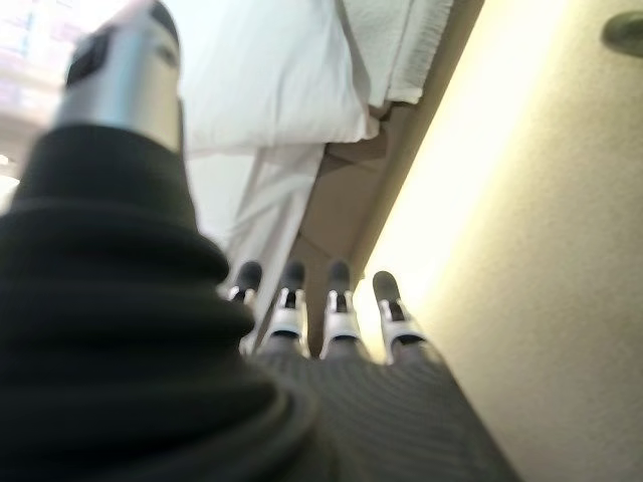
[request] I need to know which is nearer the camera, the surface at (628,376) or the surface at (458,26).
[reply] surface at (628,376)
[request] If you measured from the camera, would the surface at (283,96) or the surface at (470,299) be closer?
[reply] surface at (283,96)
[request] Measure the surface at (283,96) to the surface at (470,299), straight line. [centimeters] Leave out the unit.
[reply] 55.0
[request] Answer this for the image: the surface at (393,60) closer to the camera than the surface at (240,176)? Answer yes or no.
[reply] Yes
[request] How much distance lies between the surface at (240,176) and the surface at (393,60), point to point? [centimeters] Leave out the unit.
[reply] 38.2
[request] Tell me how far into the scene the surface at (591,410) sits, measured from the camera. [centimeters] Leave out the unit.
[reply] 51.0
